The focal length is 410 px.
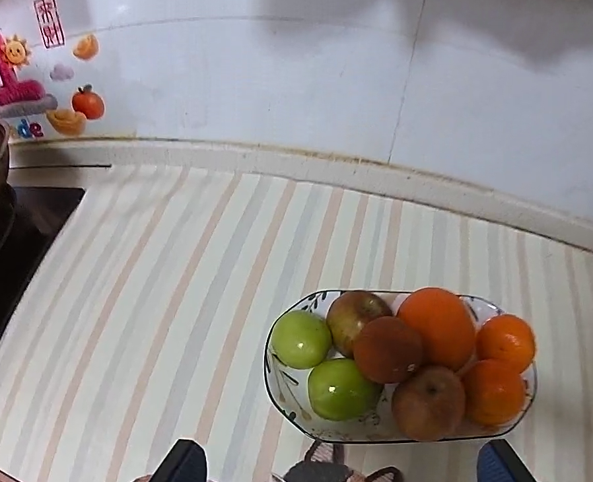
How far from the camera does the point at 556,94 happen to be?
0.375 meters

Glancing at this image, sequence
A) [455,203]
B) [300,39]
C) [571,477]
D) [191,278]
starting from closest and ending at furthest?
[571,477] < [300,39] < [191,278] < [455,203]

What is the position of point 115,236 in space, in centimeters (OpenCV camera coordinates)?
(-24.4, -1.7, 51.0)

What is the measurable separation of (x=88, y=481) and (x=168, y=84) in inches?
18.84

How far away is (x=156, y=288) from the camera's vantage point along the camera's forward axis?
0.454m

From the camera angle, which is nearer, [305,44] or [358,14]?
[358,14]

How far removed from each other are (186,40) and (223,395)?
412 mm

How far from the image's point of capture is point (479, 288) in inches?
17.86

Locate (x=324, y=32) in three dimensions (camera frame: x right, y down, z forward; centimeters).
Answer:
(2.4, -23.5, 40.8)

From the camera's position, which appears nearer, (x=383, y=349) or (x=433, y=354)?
(x=383, y=349)

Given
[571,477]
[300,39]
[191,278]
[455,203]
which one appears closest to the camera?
[571,477]

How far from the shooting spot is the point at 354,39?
1.333ft

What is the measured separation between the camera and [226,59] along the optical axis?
459mm

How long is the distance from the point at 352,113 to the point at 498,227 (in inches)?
10.03

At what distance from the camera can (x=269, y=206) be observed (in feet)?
1.765

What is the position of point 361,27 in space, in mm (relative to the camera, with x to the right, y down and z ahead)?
(62, -236, 393)

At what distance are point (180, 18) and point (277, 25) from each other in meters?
0.118

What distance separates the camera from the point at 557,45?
0.331 m

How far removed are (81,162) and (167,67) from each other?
0.825 feet

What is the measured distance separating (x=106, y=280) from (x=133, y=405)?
0.559ft

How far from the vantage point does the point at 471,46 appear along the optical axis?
0.372 m

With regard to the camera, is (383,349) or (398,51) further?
(398,51)

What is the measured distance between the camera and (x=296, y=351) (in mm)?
341
